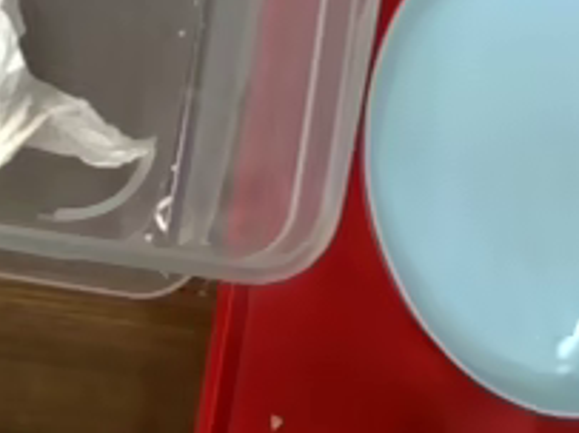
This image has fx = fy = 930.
Q1. hey which is further back, pixel x=414, y=81 or pixel x=178, y=266
A1. Pixel x=414, y=81

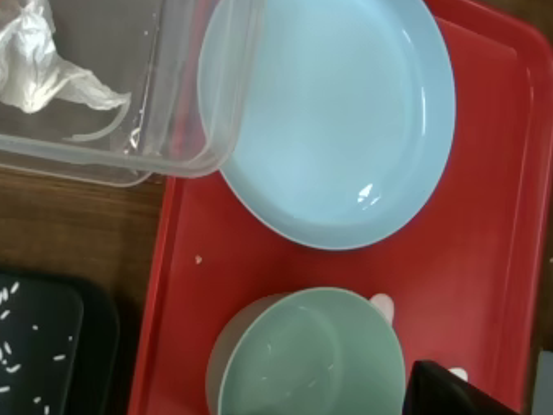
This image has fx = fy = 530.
Q2. hey which is further back, pixel x=322, y=204 or pixel x=109, y=9
A2. Pixel x=322, y=204

